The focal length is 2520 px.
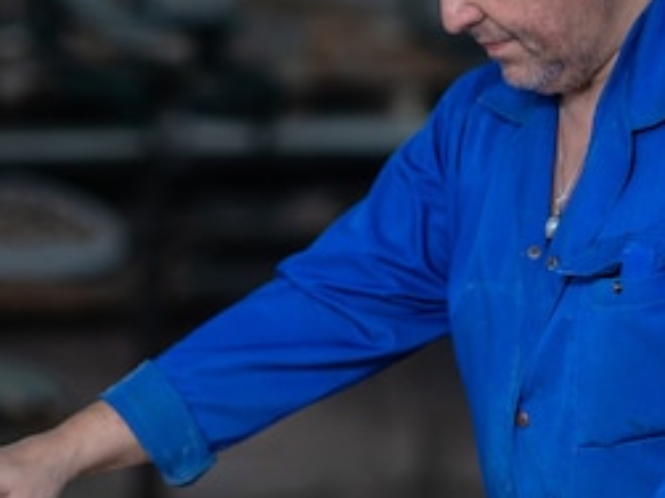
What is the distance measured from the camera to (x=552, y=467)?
2544 mm

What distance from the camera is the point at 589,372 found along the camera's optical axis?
8.15ft

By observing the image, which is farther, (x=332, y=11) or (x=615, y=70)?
(x=332, y=11)

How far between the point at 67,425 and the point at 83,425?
22 millimetres

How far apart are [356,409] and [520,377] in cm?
551

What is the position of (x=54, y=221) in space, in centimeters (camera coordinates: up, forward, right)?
(9, 809, -89)

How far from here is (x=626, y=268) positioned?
2456mm

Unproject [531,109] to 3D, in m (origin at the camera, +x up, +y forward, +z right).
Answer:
(0.15, 2.71, 0.21)

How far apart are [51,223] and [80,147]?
0.36 m

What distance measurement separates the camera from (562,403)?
8.25 feet

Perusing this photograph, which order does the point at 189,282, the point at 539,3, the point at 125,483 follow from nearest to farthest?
the point at 539,3 < the point at 125,483 < the point at 189,282

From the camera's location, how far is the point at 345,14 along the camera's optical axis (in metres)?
8.62

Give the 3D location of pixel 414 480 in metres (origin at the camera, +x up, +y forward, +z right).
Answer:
(-0.66, 7.17, 0.23)

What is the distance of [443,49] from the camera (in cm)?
864

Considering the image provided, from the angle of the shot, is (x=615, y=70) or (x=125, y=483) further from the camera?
(x=125, y=483)

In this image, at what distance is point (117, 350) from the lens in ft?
27.9

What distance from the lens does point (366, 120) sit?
28.0ft

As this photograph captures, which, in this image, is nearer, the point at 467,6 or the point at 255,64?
the point at 467,6

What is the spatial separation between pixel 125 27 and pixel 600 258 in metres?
5.73

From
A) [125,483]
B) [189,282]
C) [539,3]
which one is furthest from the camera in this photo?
[189,282]

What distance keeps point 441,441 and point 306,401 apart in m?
4.83

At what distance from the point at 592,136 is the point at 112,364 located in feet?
19.5

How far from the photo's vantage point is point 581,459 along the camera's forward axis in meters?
2.51
